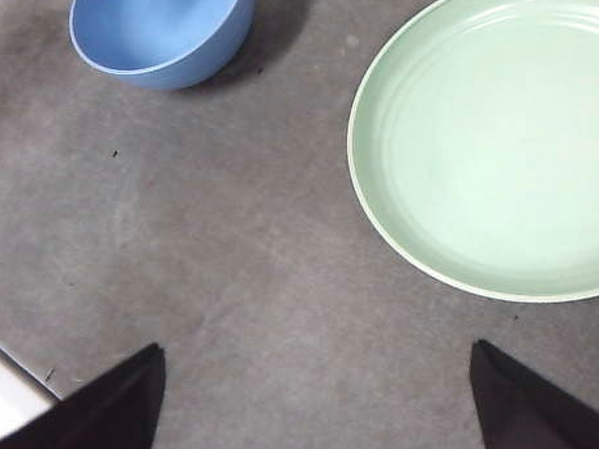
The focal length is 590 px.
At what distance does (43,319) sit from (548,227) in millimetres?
323

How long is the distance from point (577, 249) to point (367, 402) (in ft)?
0.45

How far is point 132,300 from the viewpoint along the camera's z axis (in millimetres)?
384

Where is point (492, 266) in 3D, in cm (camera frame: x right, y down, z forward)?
(10.3, 2.3, 31.2)

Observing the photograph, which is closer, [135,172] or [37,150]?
[135,172]

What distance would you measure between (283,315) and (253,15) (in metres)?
0.23

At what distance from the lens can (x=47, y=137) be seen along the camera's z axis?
0.46 m

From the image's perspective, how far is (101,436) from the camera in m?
0.09

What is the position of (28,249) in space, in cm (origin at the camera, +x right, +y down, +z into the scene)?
(-19.3, 1.8, 42.7)

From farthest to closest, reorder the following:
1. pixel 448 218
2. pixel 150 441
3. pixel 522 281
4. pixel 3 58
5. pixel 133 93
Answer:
pixel 3 58 → pixel 133 93 → pixel 448 218 → pixel 522 281 → pixel 150 441

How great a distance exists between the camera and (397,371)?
1.033ft

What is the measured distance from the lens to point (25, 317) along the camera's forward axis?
40.7 centimetres

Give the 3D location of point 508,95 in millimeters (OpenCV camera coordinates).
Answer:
(125, -77, 349)

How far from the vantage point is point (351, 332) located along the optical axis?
0.33 meters

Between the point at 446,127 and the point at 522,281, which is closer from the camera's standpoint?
the point at 522,281

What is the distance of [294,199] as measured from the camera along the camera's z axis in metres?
0.37

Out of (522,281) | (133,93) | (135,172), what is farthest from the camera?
(133,93)

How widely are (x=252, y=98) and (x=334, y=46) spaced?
6.7 cm

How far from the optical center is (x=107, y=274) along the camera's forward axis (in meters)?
0.40

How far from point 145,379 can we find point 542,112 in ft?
0.98

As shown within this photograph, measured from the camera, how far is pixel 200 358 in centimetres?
35.5

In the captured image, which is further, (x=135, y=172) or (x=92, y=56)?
(x=135, y=172)

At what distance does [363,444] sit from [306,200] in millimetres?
147
